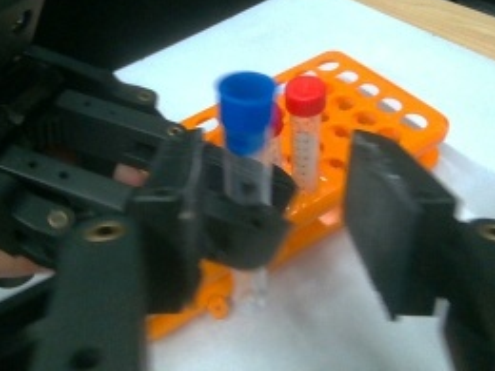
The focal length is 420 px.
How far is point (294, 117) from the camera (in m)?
0.207
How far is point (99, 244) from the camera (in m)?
0.065
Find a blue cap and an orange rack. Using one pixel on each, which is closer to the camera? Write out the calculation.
Blue cap: at (246, 88), depth ≈ 11.0 cm
Orange rack: at (368, 105), depth ≈ 29.3 cm
Comparison: 11.0 < 29.3
Closer: blue cap
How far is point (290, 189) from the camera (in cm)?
14.1
